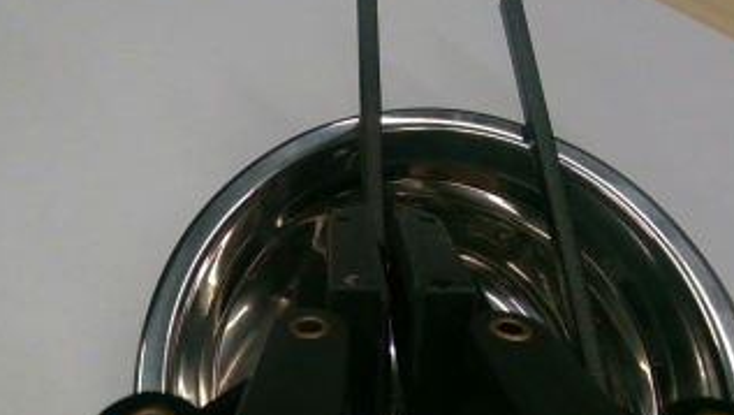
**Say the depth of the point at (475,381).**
6.8 centimetres.

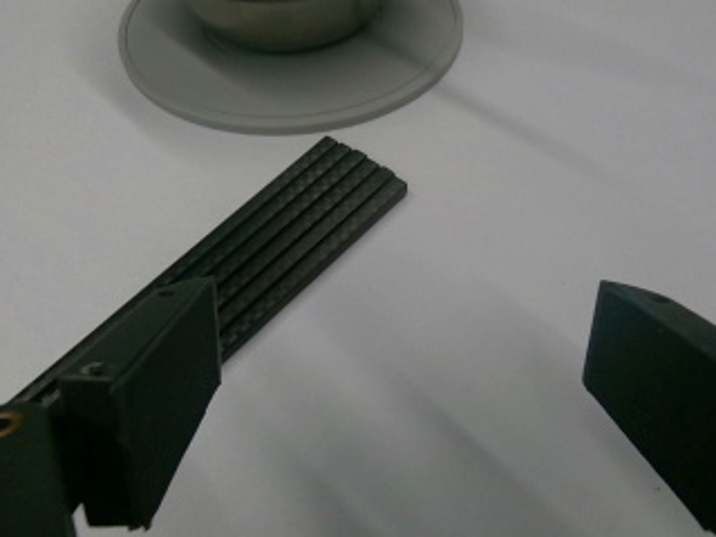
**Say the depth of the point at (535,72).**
21.2 centimetres.

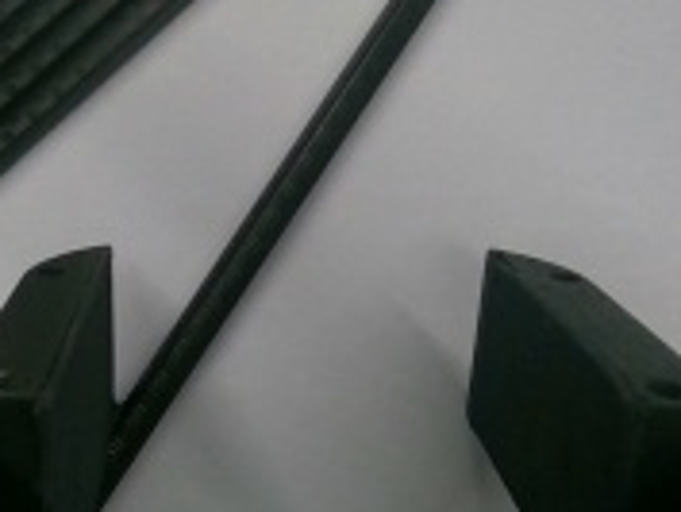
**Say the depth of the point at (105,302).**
8.9 centimetres.

